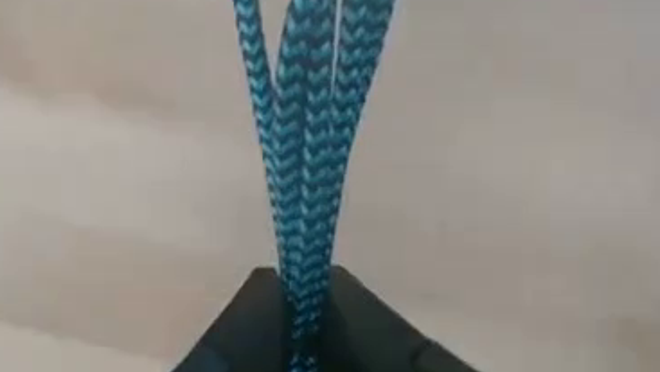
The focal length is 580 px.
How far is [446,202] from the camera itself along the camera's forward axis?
0.705 ft

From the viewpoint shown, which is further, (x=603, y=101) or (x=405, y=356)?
(x=603, y=101)

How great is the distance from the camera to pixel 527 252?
21.5 cm

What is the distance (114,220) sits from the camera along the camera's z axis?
217 mm

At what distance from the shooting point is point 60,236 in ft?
0.715

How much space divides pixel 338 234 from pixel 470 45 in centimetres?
7.9

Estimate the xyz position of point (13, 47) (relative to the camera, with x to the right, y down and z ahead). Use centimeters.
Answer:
(-12.4, -5.5, 21.6)

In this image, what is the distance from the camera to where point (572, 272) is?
214 millimetres

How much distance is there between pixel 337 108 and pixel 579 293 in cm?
15.6

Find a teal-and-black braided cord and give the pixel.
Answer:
(308, 49)

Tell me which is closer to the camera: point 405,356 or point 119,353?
point 405,356

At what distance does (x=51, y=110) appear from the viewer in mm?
217

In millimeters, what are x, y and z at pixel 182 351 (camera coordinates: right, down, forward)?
(-57, 64, 219)

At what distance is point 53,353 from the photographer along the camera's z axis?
0.721 feet

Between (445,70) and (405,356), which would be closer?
(405,356)

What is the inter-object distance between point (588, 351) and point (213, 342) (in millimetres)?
179

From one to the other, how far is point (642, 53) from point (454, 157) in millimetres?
68

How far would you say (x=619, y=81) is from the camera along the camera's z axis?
212 mm
